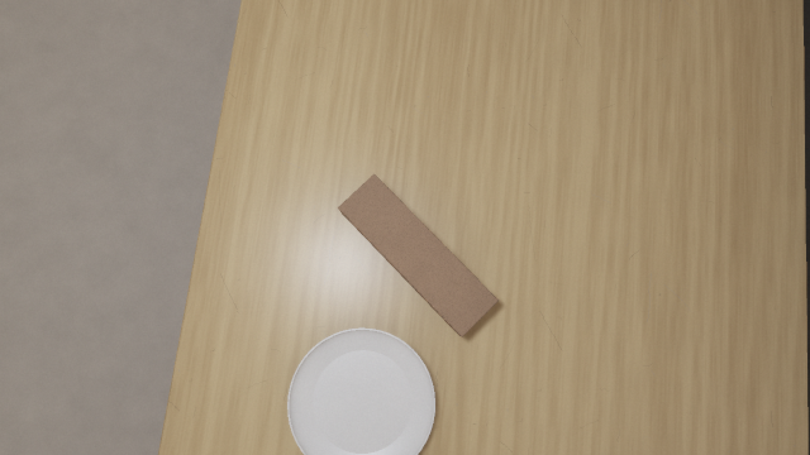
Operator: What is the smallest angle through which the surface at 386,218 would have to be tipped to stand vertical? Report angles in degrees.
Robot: 90 degrees
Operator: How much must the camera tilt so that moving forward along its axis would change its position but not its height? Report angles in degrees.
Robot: 81 degrees
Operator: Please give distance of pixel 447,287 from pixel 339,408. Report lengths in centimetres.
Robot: 15.6 centimeters
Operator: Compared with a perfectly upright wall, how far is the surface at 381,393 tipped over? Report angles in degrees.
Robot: 90 degrees
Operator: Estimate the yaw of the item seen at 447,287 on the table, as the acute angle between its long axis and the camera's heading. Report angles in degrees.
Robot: 42 degrees
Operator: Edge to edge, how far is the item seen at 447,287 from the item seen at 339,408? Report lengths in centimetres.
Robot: 4.1 centimeters
